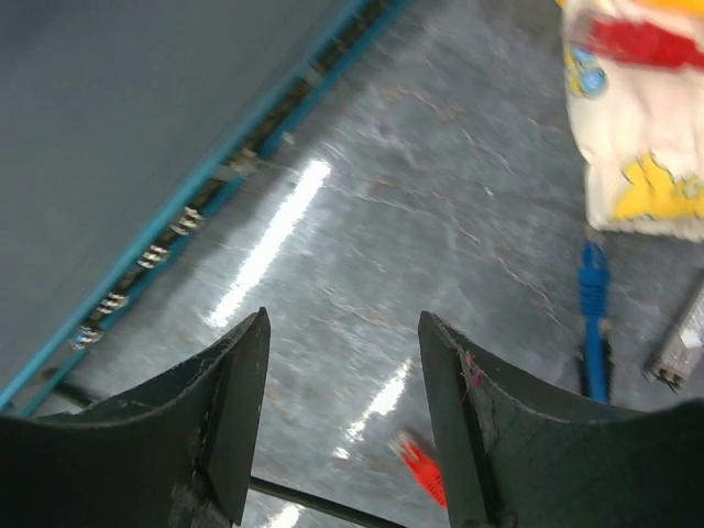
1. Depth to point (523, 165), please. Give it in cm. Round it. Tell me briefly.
21 cm from the camera.
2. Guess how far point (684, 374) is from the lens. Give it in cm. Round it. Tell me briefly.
Close to 19 cm.
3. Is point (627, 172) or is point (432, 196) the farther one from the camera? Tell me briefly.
The farther one is point (432, 196).
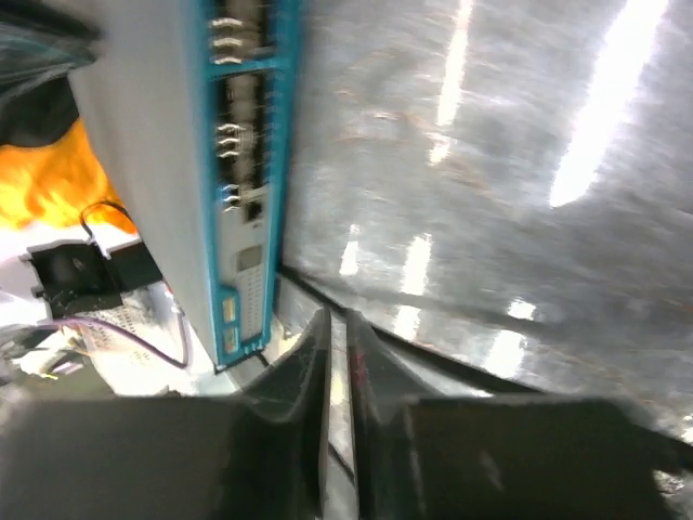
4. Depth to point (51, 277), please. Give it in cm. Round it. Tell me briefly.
47 cm from the camera.
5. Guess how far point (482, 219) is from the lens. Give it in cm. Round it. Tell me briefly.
Close to 13 cm.
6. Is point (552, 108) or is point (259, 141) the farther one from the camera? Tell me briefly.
The farther one is point (259, 141).
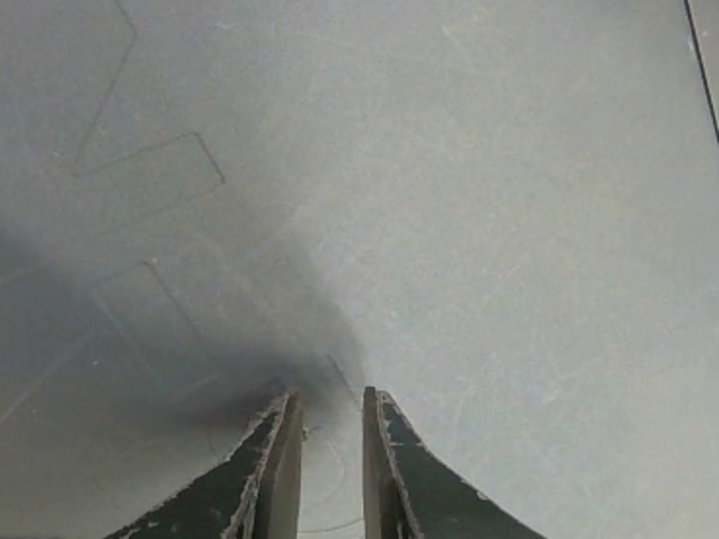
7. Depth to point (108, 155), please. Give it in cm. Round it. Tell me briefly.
12 cm from the camera.
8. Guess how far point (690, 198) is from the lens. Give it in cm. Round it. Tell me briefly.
Close to 18 cm.
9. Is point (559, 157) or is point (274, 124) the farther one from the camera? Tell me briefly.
The farther one is point (559, 157).
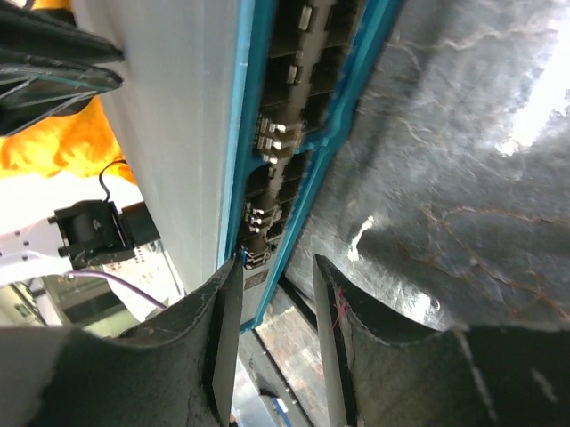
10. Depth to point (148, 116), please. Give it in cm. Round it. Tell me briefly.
19 cm from the camera.
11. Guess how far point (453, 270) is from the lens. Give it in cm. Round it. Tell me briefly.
Close to 10 cm.
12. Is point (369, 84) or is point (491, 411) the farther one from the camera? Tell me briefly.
The farther one is point (369, 84).
